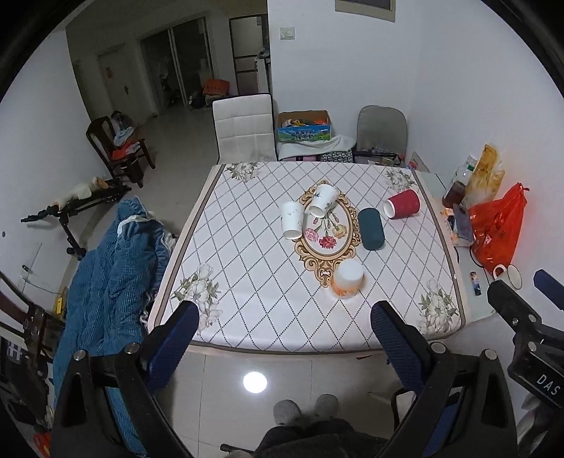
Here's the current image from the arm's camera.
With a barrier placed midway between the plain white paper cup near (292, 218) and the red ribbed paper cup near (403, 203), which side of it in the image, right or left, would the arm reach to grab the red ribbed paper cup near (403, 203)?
Right.
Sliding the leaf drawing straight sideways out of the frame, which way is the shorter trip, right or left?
Right.
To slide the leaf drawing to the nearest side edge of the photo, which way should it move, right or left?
Right.
